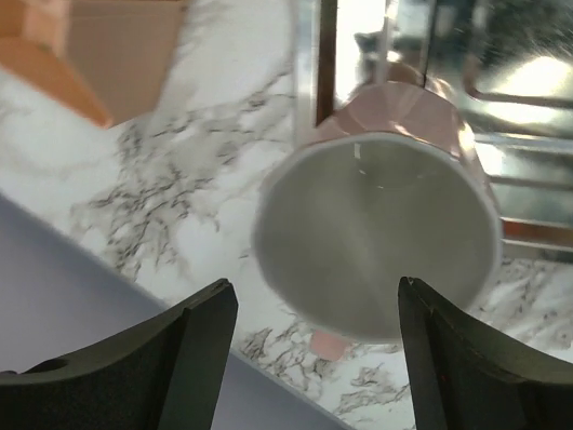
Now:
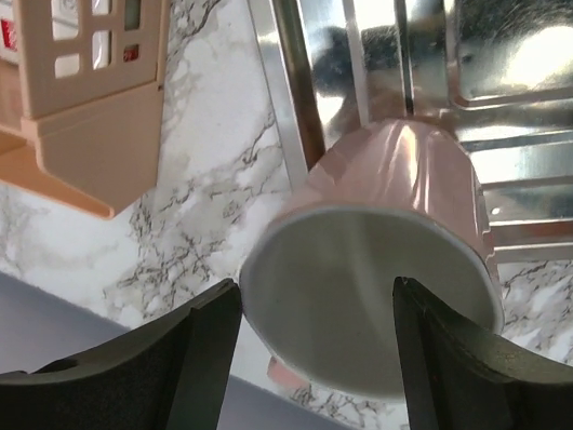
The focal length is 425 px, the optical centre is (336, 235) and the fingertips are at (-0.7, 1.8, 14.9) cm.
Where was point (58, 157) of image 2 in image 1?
[80, 45]
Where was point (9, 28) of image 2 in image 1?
out of view
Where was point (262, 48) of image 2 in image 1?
out of view
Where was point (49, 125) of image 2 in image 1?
[80, 8]
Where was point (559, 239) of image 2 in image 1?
[529, 239]
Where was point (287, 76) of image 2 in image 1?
[315, 27]
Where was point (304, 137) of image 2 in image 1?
[318, 91]
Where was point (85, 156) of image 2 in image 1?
[103, 53]
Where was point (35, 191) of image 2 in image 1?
[31, 82]
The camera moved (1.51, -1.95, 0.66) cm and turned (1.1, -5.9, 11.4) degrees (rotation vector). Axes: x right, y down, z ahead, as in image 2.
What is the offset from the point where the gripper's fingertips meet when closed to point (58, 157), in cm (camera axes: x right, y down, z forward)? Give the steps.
Match in image 1: (80, 45)
Lens distortion: small
Corrected for the turn = (80, 45) rotated by (-1.1, 5.9, -11.4) degrees = (109, 112)
Shift in x = 109 − 58 = 51 px
Pixels from centre = 109 − 336 = -227 px
Depth = (focal length × move right − pixels from centre × move ahead) / shift = (425 × 1.51 − (-227) × 0.66) / 51 = (641.75 − (-149.82)) / 51 = 791.57 / 51 = 15.5 cm
Right of the camera ≈ -10.3 cm
Down from the camera ≈ -2.9 cm
From the fingertips = (right, down, depth) − fingertips = (-10.3, -2.9, 15.5) − (-0.7, 1.8, 14.9) = (-9.6, -4.7, 0.6) cm
Between the fingers? no
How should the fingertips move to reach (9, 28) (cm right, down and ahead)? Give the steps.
Match in image 1: out of view, so can't triangulate
Depth ≈ 18.0 cm
Right of the camera ≈ -14.1 cm
Down from the camera ≈ -8.9 cm
From the fingertips = (right, down, depth) − fingertips = (-14.1, -8.9, 18.0) − (-0.7, 1.8, 14.9) = (-13.4, -10.7, 3.1) cm
Between the fingers? no
